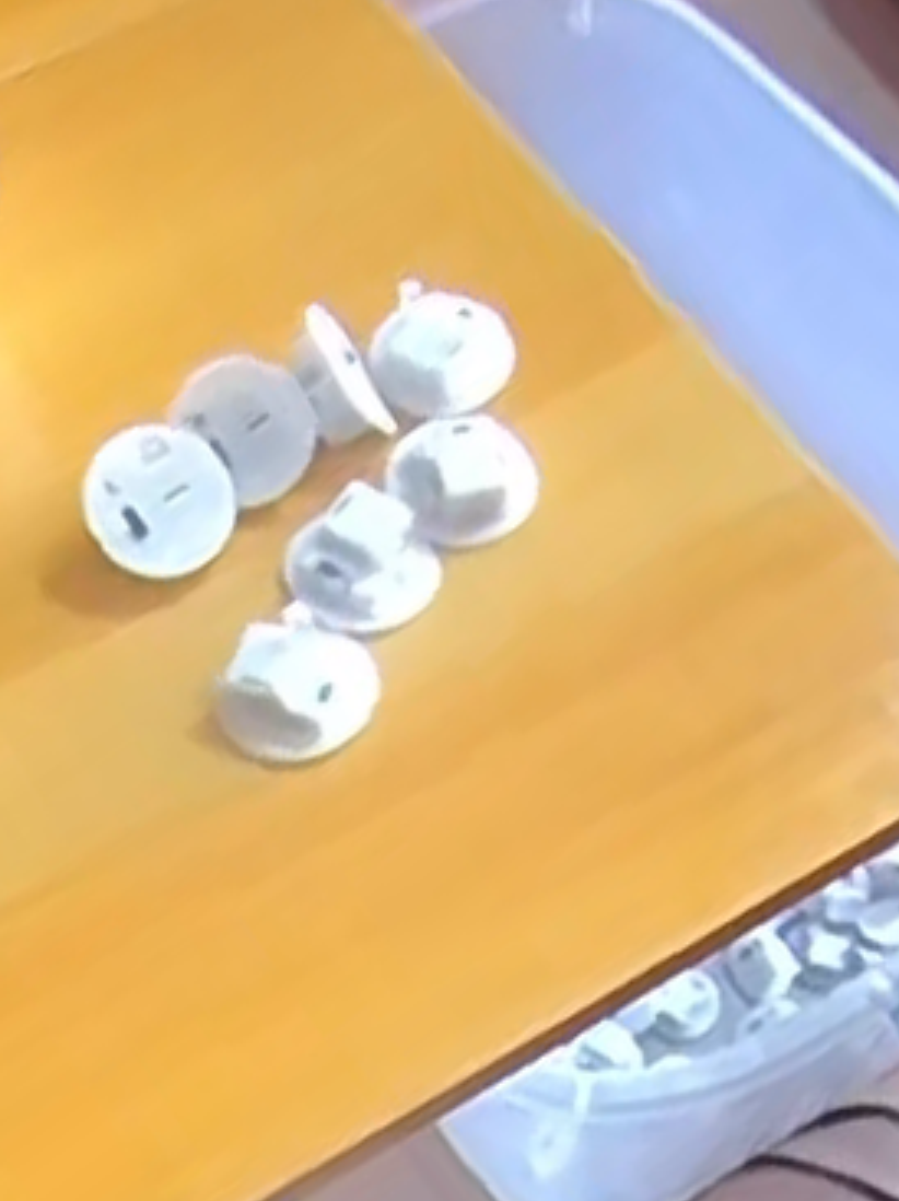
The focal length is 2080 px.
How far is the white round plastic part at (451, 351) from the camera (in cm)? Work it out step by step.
Edge pixels: (365, 352), (517, 352)
Actual span ≈ 3.6 cm
Span in pixels = 517 − 365 = 152 px
Depth = focal length × actual span / span in pixels = 2080 × 3.6 / 152 = 49.3 cm
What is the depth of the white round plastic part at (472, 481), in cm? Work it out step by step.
Edge pixels: (384, 481), (541, 481)
Actual span ≈ 3.6 cm
Span in pixels = 541 − 384 = 157 px
Depth = focal length × actual span / span in pixels = 2080 × 3.6 / 157 = 47.7 cm
